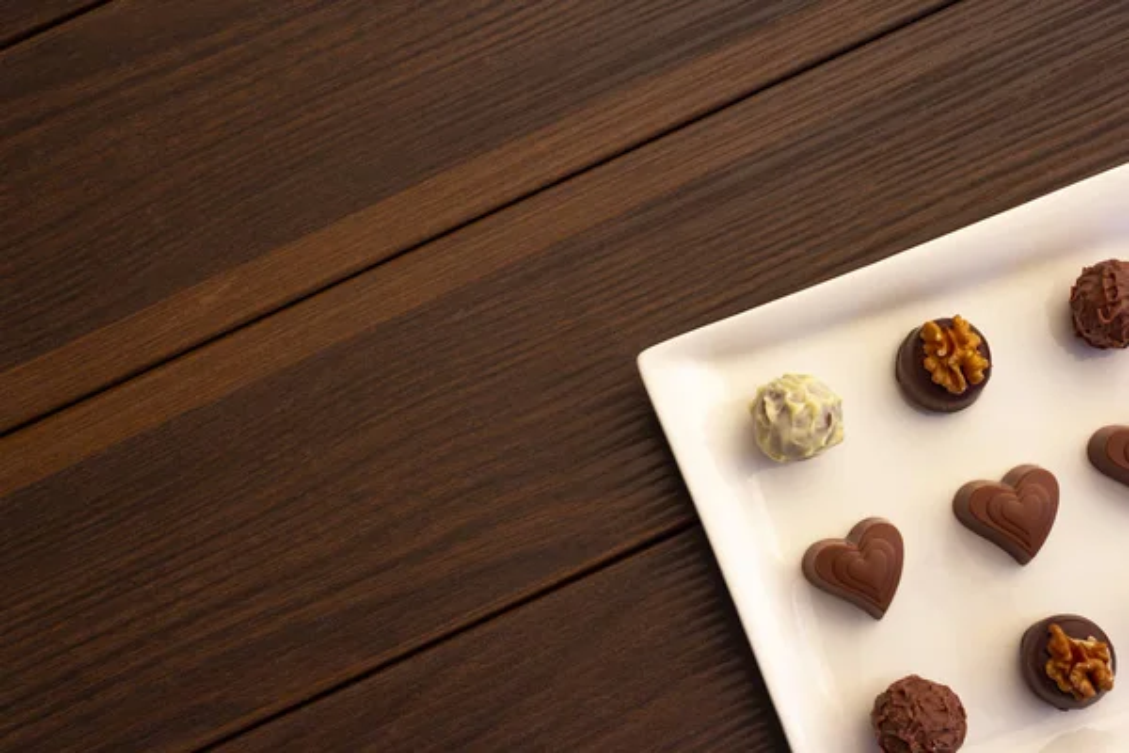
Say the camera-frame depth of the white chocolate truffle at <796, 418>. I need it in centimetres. It's about 47.4 cm away.
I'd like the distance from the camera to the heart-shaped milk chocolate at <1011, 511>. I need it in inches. Roughly 18.7 in.
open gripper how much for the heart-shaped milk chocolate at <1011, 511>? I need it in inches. Probably around 1.2 in.
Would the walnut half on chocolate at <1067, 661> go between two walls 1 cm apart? No.
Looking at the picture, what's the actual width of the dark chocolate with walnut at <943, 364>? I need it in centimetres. Around 2.9 cm, I'd say.
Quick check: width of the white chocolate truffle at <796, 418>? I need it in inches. Approximately 1.0 in.
